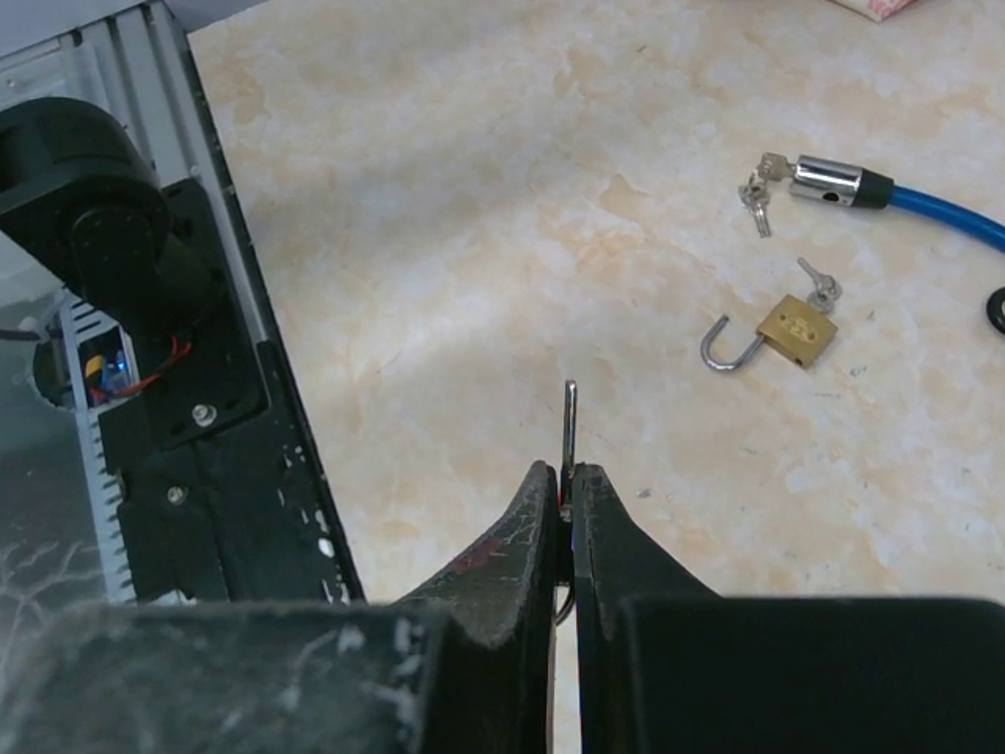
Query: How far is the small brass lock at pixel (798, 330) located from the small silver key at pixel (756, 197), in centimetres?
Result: 10.3
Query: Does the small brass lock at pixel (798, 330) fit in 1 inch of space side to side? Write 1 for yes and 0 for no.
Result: 0
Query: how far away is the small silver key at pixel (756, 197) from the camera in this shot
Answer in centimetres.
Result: 44.6
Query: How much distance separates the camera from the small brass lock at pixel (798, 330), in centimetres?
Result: 40.1
